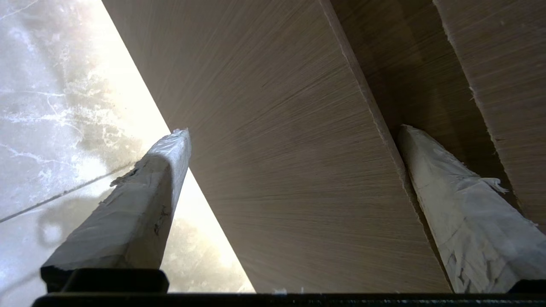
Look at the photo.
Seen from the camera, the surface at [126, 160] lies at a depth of 46cm.
